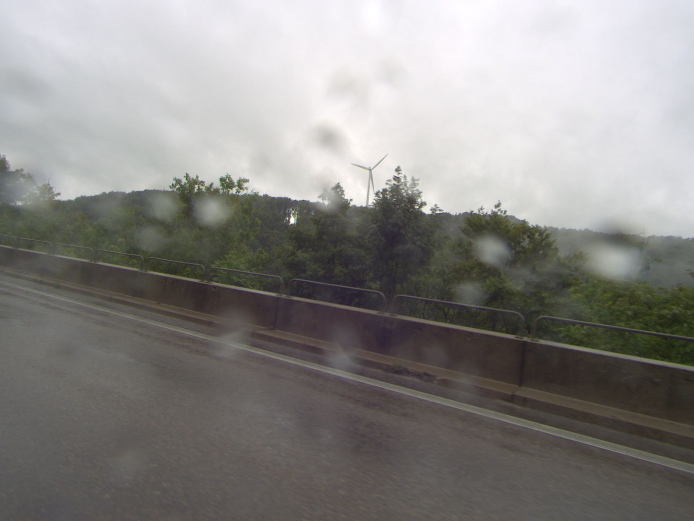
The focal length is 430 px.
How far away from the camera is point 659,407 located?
5.74 metres

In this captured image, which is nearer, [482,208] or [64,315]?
[64,315]

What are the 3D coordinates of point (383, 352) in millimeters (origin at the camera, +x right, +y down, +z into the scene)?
(668, 1629, 7851)

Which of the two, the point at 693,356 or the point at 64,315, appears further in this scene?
the point at 693,356

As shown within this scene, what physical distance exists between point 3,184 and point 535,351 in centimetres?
3360

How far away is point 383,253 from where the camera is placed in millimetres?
12943

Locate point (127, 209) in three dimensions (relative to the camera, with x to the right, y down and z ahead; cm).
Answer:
(-1264, -284, 2471)

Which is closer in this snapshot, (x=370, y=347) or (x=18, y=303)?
(x=370, y=347)

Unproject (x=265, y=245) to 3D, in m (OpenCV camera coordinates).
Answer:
(-5.51, -0.98, 28.86)

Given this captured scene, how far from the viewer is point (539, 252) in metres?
16.0

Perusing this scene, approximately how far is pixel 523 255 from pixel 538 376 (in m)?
11.7

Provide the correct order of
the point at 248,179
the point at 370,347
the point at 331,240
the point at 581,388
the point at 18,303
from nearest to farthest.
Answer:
1. the point at 581,388
2. the point at 370,347
3. the point at 18,303
4. the point at 331,240
5. the point at 248,179

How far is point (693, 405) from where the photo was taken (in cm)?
559

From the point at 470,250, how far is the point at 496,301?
3.88 m

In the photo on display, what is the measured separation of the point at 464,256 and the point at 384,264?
6.23m

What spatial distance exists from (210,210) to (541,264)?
13.8 metres

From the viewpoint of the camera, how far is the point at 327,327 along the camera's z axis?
336 inches

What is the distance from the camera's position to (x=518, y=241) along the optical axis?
50.0ft

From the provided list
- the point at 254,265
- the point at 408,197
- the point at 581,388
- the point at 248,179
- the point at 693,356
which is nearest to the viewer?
the point at 581,388

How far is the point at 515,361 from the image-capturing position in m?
6.70

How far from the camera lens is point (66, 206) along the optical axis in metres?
42.1

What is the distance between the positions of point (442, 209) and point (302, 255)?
260 inches

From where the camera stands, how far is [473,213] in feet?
56.2
